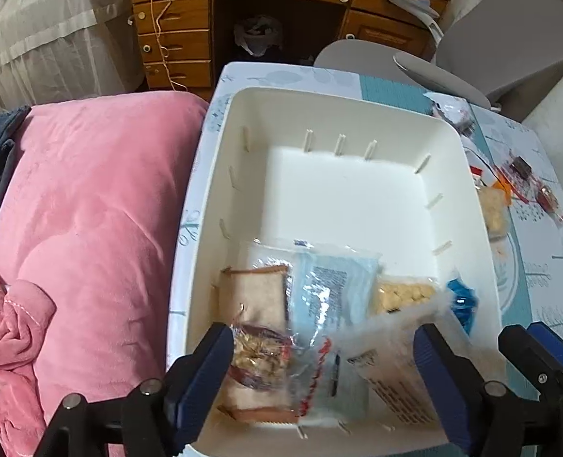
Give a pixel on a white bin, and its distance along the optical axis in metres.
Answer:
[244, 117], 0.300 metres

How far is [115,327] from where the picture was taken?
14.96 inches

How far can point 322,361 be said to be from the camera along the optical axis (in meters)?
0.213

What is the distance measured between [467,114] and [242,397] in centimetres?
42.6

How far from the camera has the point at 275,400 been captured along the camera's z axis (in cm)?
19.8

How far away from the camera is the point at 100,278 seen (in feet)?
1.322

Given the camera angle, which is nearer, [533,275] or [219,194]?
[219,194]

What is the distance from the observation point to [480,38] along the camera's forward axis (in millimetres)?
579

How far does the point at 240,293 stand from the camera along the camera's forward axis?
0.237 meters

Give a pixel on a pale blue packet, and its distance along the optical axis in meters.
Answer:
(336, 286), 0.249 meters

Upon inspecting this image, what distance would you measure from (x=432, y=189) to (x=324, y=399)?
0.262 meters

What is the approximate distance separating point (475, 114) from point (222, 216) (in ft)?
1.601

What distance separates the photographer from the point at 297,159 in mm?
344

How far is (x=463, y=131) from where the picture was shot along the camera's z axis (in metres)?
0.355

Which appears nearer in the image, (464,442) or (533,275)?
(464,442)

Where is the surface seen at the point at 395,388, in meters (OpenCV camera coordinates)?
(0.081, 0.117, 0.183)

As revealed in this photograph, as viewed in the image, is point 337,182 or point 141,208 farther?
point 141,208

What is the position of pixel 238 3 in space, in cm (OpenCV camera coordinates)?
(-25.2, -111.4, 115.9)

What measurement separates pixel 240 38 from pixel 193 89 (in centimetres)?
33.5
